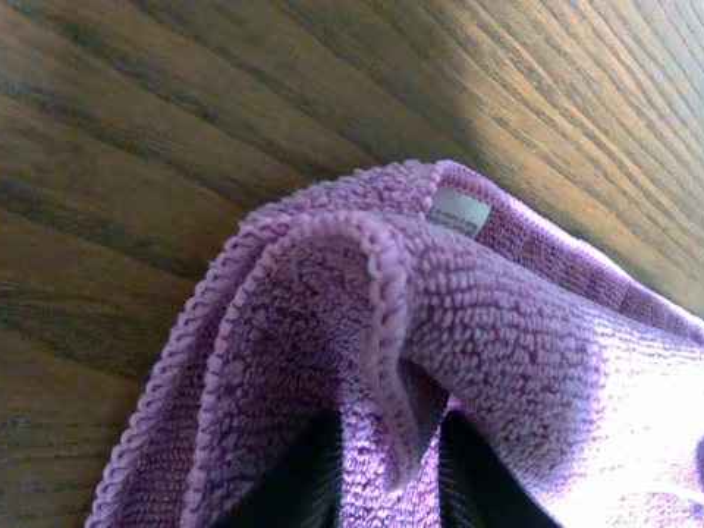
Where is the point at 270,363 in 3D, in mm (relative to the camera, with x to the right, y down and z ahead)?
(-14, 17, 84)

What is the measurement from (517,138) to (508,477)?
3.44 inches

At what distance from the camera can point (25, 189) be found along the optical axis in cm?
6.8

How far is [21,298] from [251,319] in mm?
32

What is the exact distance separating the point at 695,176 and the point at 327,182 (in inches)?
7.07

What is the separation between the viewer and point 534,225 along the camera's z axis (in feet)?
0.406

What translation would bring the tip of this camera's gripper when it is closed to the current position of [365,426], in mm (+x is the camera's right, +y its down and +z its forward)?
(-3, 0, 5)

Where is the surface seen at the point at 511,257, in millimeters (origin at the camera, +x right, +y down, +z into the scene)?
(41, -2, 121)

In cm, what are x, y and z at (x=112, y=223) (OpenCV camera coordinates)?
(-3.6, -0.6, 7.4)

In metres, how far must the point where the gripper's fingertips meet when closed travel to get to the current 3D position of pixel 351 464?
0.013

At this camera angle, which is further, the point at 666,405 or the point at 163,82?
the point at 666,405

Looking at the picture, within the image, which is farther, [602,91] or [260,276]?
[602,91]

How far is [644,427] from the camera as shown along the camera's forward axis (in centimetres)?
13.6

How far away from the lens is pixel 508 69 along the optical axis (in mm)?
114

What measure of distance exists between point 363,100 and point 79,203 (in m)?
0.053

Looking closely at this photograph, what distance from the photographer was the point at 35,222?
0.069m

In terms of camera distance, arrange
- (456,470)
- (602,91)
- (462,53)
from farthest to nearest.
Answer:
(602,91) → (462,53) → (456,470)

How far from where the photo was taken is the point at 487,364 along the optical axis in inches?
3.04

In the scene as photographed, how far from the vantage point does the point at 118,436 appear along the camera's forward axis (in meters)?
0.082

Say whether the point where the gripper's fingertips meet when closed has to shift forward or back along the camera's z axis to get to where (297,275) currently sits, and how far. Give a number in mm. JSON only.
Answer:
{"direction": "back", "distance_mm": 17}

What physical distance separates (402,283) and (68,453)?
0.197 ft

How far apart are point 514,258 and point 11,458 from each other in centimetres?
10.9

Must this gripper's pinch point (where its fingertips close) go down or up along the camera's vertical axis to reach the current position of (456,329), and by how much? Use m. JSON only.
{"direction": "up", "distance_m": 0.024}

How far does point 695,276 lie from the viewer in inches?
8.37

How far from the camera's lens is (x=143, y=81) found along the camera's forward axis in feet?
0.239

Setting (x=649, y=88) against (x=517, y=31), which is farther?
(x=649, y=88)

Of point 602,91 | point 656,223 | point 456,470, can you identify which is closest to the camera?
point 456,470
